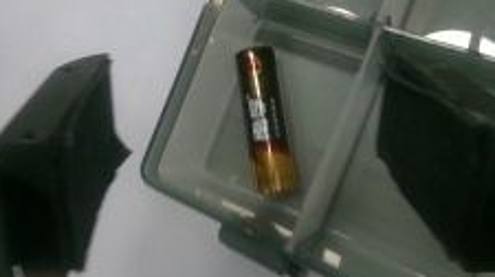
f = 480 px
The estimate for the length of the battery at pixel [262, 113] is five centimetres.
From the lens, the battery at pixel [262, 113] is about sixteen centimetres away.
